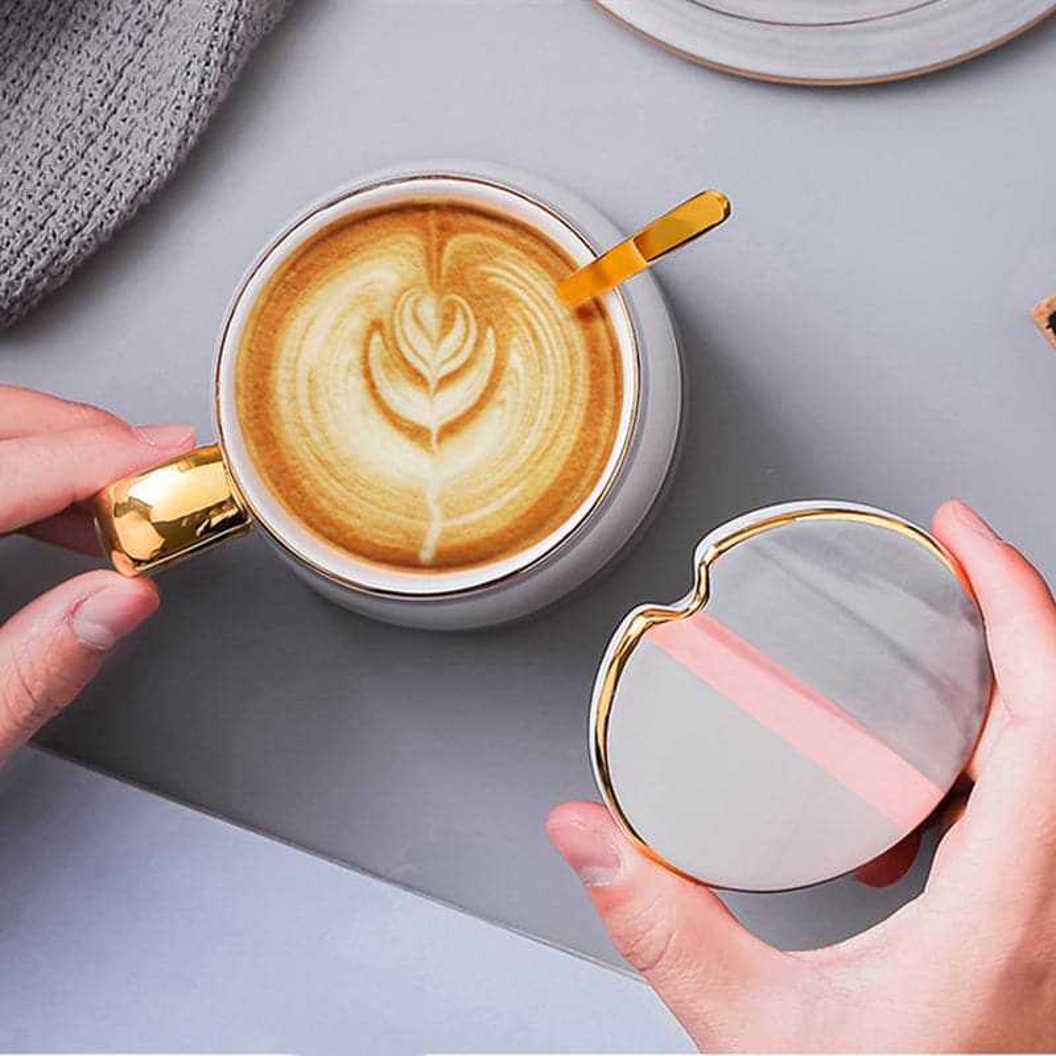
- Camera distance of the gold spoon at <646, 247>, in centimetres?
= 39.0
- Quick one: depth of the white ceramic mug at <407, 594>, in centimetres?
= 40.2
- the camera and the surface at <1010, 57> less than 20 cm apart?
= Nope
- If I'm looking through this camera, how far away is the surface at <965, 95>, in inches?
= 17.6
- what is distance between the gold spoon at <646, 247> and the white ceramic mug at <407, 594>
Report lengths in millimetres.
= 85
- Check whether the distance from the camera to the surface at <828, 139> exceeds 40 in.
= Nope
